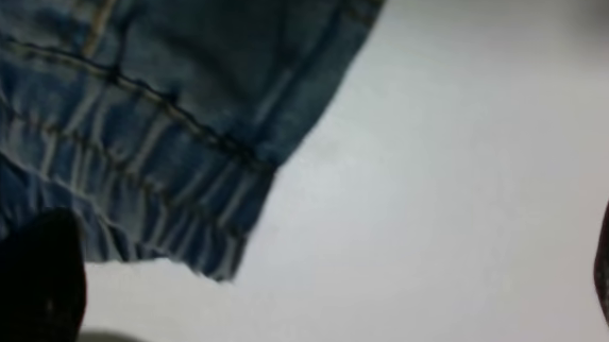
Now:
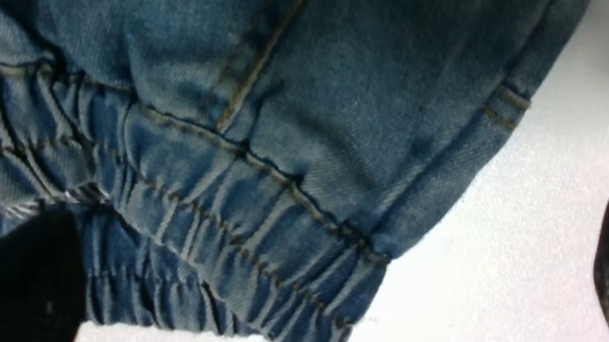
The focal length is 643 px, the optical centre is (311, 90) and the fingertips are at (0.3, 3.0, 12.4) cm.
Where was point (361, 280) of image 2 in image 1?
[249, 190]
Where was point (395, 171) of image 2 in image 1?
[266, 79]
